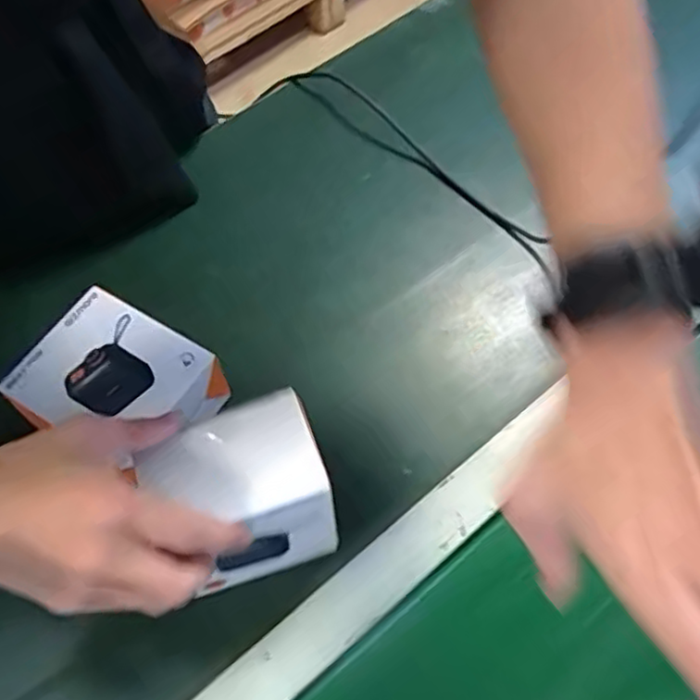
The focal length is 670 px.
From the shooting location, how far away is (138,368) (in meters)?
0.452

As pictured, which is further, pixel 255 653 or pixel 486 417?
pixel 486 417

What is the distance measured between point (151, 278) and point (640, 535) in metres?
0.447

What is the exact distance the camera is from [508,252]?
1.857 ft

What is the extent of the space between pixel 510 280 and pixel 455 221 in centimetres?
7.4

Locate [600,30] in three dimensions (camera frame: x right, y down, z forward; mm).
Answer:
(104, -133, 287)

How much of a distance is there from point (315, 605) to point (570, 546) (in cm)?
20.7

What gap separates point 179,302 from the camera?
55.9cm

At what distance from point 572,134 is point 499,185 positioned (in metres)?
0.315

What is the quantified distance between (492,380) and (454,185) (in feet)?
0.629

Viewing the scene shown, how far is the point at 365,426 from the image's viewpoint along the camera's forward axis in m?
0.512

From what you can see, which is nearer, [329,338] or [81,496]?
[81,496]

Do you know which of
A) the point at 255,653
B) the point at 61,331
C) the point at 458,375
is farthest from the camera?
the point at 458,375

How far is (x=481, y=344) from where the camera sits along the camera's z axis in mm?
533

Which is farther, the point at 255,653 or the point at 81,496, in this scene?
the point at 255,653

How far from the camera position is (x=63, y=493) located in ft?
1.018

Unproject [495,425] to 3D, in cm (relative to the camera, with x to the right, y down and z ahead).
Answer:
(10.7, 5.6, 49.7)

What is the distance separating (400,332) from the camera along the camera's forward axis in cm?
54.5

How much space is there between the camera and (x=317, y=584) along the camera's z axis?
0.443 metres

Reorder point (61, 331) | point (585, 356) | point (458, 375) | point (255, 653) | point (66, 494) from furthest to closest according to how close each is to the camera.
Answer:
point (458, 375)
point (61, 331)
point (255, 653)
point (66, 494)
point (585, 356)

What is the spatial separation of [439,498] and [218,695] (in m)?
0.190

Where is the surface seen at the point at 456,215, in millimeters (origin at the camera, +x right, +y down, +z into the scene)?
(92, -117, 589)

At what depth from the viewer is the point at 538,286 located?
21.75 inches
